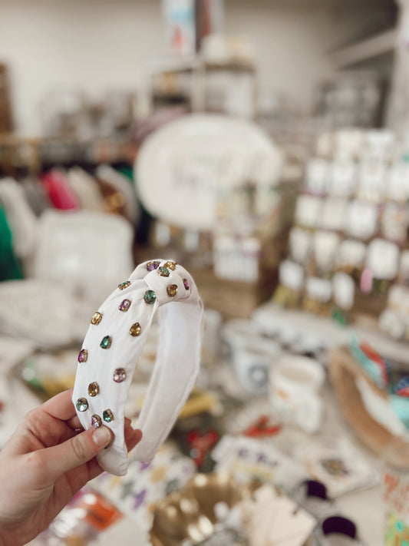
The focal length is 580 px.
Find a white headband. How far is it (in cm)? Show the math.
Pixel: (126, 350)
Opposite edges: (107, 470), (169, 261)
Span in the image = √((169 - 107)² + (470 - 261)²) = 218 px
Actual span ≈ 16.0 cm
Distance from the camera = focal length × actual span / span in the image = 580 × 16.0 / 218 = 42.6 cm
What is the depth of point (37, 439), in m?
0.48
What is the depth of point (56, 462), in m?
0.43
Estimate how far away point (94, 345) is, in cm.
41.4
